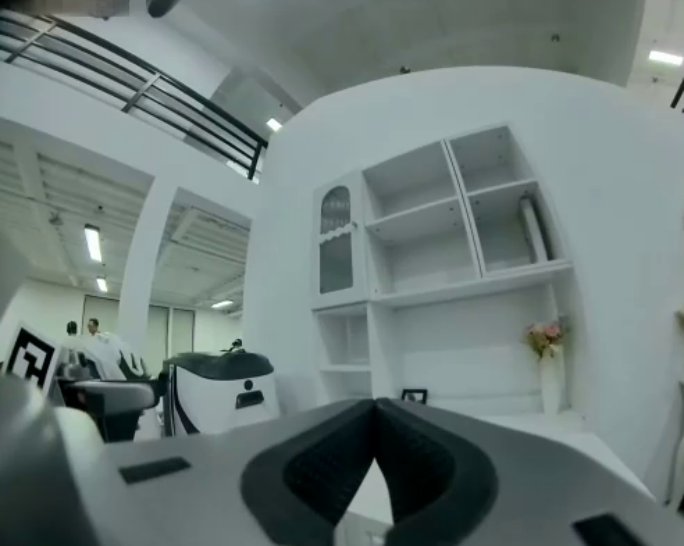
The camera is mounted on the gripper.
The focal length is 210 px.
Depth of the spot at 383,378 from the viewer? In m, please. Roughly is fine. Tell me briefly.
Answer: I'd estimate 0.73 m.
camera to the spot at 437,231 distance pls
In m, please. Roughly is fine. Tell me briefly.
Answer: 0.90 m or so.
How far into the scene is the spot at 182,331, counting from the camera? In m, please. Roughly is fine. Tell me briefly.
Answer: About 5.92 m.
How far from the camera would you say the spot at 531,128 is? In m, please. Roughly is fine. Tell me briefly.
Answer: It's about 0.72 m away.
